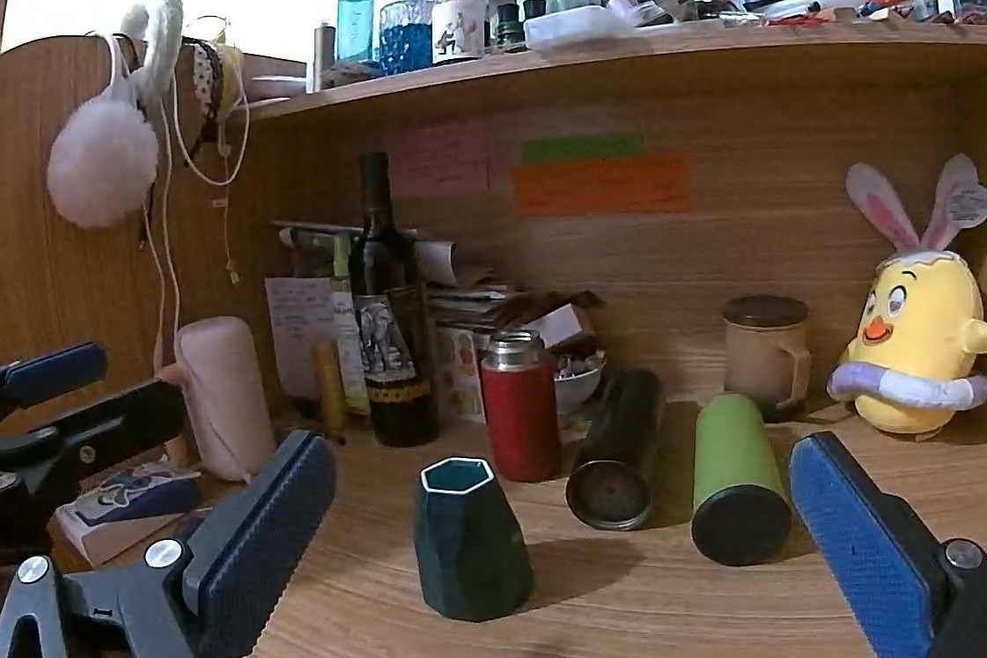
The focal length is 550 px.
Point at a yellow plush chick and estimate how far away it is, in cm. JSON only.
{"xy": [924, 330], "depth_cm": 40.1}
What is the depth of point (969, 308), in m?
0.383
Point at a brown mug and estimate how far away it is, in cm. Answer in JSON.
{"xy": [769, 358], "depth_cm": 50.2}
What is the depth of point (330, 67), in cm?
48.0
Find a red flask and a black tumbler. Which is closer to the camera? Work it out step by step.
Red flask: pixel (519, 370), depth ≈ 43.7 cm
Black tumbler: pixel (612, 477), depth ≈ 37.5 cm
Comparison: 37.5 < 43.7
Answer: black tumbler
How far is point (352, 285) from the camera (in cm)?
51.2
